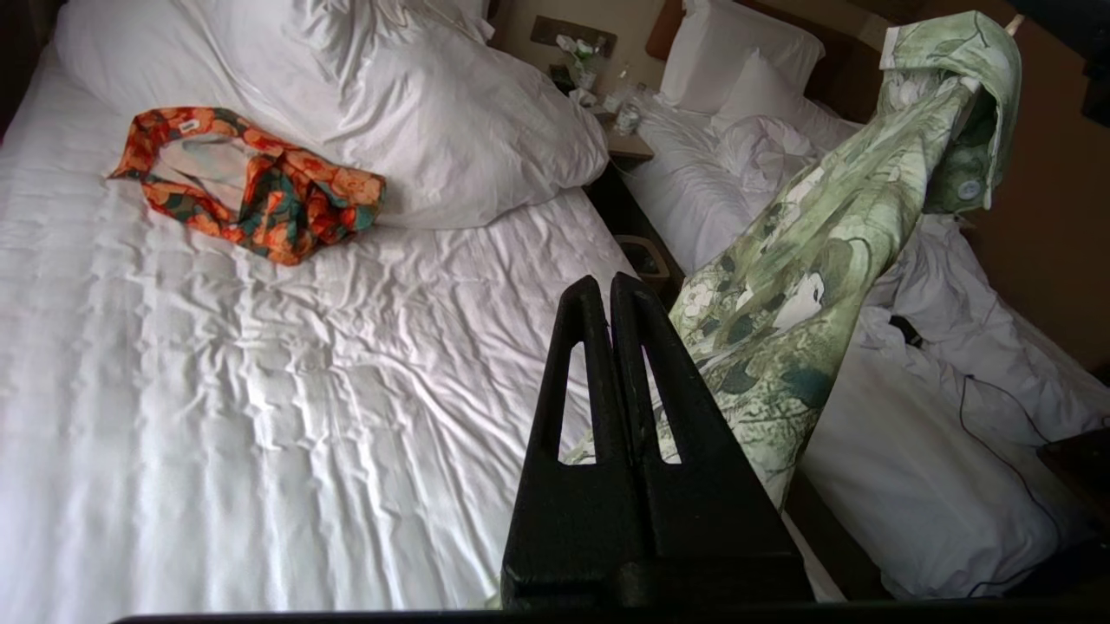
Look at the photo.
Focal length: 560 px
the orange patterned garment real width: 20.5 cm
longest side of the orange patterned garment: 42.9 cm
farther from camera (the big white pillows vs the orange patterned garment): the big white pillows
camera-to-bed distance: 79.3 cm
